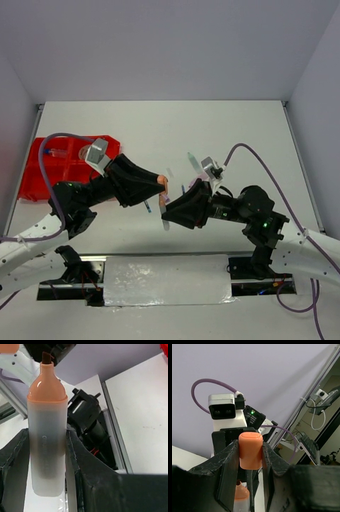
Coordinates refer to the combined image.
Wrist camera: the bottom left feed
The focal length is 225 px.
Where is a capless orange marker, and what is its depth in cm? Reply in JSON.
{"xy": [47, 436], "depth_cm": 13.5}
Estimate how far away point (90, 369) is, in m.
0.769
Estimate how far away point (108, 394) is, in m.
0.676
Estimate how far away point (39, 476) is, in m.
0.152
